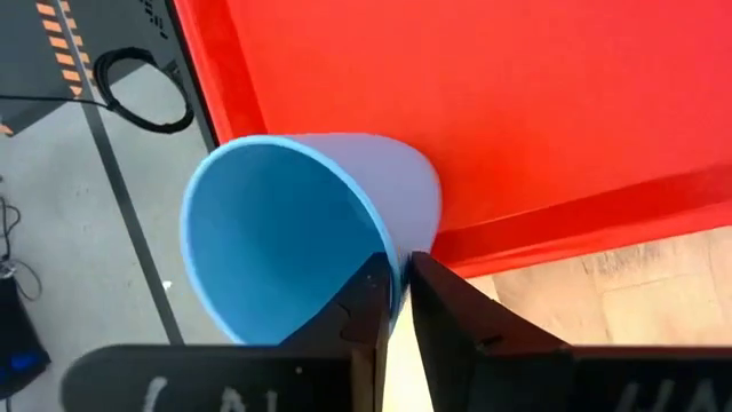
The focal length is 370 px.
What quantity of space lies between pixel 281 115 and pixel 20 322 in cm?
225.0

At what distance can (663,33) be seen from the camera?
0.489 feet

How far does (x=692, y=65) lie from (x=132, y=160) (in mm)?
1548

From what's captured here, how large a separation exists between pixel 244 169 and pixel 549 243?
4.97 inches

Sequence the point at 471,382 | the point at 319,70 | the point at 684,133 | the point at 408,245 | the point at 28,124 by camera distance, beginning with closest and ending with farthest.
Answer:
the point at 471,382, the point at 408,245, the point at 684,133, the point at 319,70, the point at 28,124

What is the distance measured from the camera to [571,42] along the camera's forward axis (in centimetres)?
15.9

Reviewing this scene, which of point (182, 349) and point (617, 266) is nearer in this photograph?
point (182, 349)

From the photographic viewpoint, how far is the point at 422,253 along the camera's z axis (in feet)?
0.342

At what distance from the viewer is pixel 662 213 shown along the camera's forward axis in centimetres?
14.5

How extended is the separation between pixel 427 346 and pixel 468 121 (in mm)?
118

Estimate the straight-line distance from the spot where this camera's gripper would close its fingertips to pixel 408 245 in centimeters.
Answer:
0.9

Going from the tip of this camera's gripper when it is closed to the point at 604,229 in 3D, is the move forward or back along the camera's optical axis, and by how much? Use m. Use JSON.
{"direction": "forward", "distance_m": 0.042}

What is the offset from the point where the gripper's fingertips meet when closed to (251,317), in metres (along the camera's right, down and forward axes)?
(-0.049, 0.016, 0.011)

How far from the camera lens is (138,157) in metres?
1.317

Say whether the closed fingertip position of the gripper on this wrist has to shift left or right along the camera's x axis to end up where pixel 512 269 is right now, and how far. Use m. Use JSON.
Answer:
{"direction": "right", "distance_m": 0.054}

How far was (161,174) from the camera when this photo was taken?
1.298 metres

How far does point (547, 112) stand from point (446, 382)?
13.5cm

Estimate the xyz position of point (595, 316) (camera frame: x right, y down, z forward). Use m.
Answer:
(0.106, 0.050, 0.173)

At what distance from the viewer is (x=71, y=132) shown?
1.430 meters

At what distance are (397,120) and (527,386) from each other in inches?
6.14

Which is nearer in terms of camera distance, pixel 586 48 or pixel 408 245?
pixel 408 245

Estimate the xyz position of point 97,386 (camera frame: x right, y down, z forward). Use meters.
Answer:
(-0.027, 0.017, 0.036)

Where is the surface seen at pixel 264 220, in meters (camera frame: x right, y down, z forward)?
(-0.039, 0.004, 0.139)

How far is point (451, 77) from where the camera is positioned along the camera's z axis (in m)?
0.176

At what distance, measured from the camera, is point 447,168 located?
184 millimetres

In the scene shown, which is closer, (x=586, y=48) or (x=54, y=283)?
(x=586, y=48)

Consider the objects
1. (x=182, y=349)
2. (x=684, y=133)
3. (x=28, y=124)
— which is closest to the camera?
(x=182, y=349)
